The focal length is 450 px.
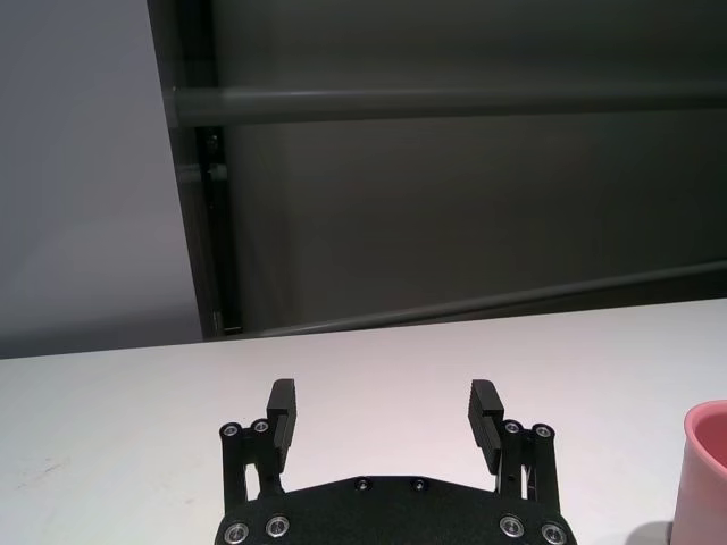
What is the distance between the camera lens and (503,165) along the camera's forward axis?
0.94 metres

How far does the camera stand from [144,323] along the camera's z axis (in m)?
0.48

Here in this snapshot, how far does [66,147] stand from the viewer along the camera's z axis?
15.94 inches

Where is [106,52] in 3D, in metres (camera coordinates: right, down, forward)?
(-0.224, -0.194, 0.389)

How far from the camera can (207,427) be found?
0.33 meters

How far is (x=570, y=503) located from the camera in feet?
0.84

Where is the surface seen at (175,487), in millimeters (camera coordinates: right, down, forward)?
(-114, 134, 273)

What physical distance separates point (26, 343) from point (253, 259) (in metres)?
0.44

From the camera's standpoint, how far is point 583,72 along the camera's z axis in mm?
918

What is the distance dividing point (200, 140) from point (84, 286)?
42.1 centimetres

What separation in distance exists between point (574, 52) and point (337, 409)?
2.961 ft

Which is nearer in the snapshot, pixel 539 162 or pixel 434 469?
pixel 434 469

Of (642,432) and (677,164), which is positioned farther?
(677,164)

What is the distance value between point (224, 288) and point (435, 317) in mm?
417

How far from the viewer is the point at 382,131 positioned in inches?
32.93

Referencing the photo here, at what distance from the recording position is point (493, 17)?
2.707 feet

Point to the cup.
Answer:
(704, 470)

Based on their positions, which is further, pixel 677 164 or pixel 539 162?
pixel 677 164
